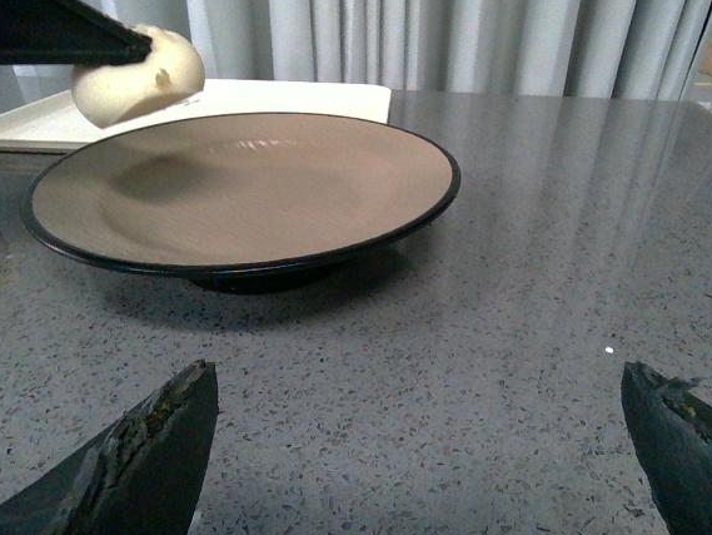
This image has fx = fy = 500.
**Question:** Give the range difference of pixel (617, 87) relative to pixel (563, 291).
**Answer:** 422 millimeters.

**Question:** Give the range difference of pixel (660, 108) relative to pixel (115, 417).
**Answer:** 429 millimeters.

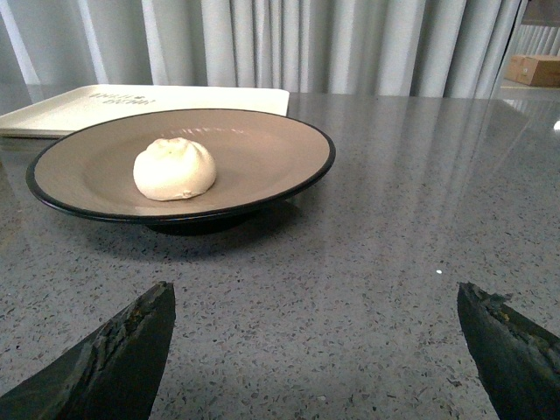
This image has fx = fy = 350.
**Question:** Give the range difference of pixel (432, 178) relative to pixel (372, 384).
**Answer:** 197 millimeters.

